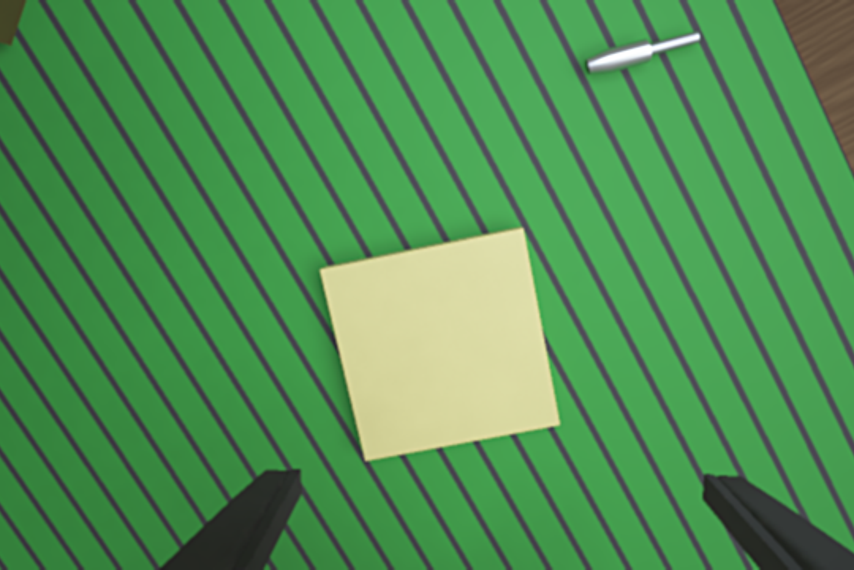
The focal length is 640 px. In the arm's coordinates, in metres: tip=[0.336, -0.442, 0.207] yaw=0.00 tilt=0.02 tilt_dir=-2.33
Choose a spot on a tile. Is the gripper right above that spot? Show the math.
Tile: pixel (442, 344)
Where the gripper would land: (483, 340)
Error right in the image ≈ -0.016 m
Error up in the image ≈ -0.002 m
Image right, in the arm's axes = (cos(yaw), sin(yaw)) = (cos(0.00), sin(0.00)) = (1.000, 0.000)
Image up, in the arm's axes = (-sin(yaw), cos(yaw)) = (0.000, 1.000)
Move = error right · image right + error up · image up = -0.016 · (1.000, 0.000) + (-0.002) · (0.000, 1.000) = (-0.016, -0.002) m
New position = tip + move = (0.336, -0.442) + (-0.016, -0.002) = (0.320, -0.444) m
Length of the move = √((-0.016)² + (-0.002)²) = 0.016 m
Lined up (within 0.02 m)? 0.016 < 0.02, so yes
